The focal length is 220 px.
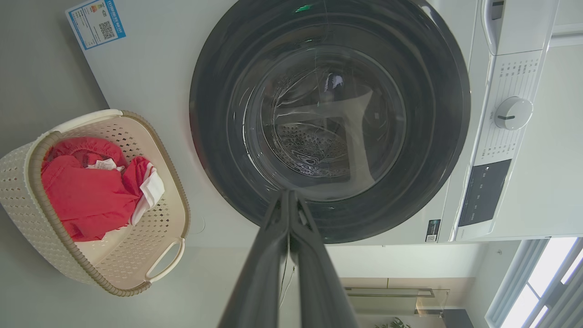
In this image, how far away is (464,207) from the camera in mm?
388

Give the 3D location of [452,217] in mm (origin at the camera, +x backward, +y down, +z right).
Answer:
(-399, 103, 291)

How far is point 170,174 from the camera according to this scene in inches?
15.34

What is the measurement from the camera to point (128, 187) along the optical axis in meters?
0.355

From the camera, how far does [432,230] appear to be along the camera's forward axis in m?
0.416

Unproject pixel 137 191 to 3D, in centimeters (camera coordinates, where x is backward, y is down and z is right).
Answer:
(-35.8, 5.0, -25.0)

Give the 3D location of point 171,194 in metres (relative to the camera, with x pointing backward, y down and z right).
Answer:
(-0.407, 0.063, -0.219)

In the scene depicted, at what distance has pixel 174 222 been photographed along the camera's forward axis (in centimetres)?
42.3

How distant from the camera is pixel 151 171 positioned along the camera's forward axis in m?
0.369

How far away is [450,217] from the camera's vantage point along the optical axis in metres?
0.401

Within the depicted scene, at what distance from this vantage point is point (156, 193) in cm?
37.6

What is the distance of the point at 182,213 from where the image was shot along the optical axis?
1.380 ft
